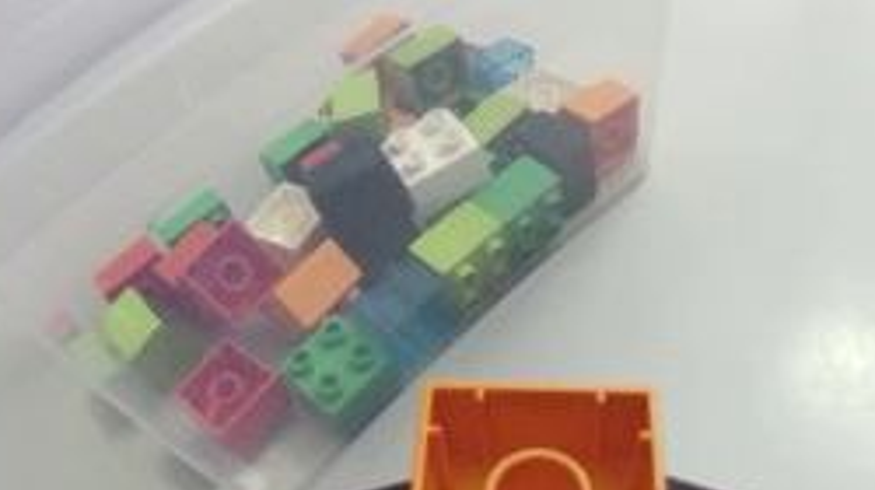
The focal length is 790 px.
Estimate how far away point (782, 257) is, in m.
0.313
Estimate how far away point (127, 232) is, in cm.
16.2
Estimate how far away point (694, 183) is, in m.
0.345
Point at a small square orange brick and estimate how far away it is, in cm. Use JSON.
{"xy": [603, 106], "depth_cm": 29.3}
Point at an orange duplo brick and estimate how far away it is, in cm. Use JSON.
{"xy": [313, 288], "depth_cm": 22.6}
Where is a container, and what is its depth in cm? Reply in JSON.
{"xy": [260, 106], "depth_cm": 17.0}
